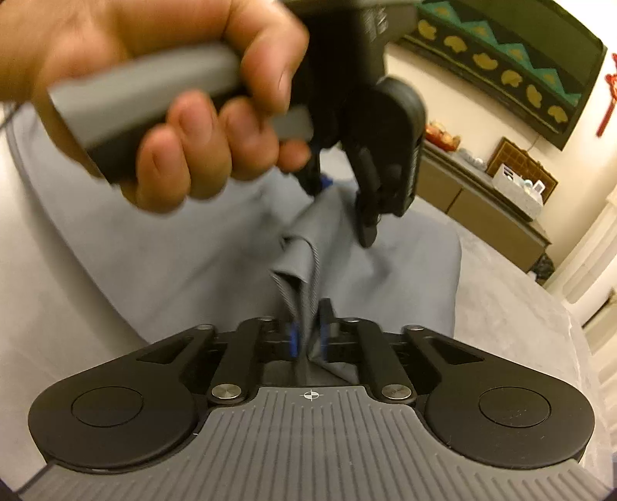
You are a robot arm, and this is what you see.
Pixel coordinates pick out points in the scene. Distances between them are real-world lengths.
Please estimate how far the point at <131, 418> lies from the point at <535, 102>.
179.9 cm.
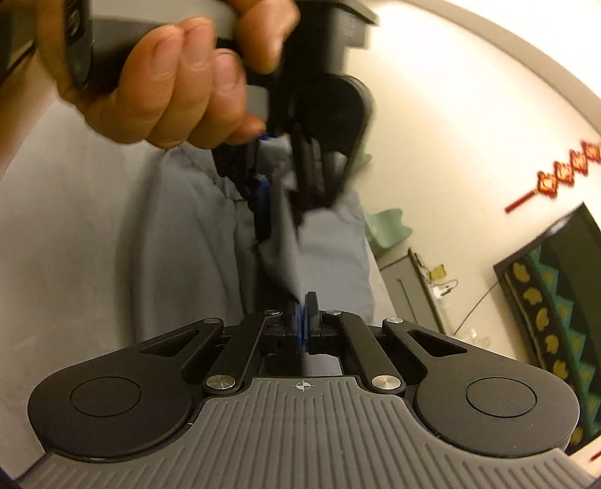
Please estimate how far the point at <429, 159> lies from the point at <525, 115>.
96.7 cm.
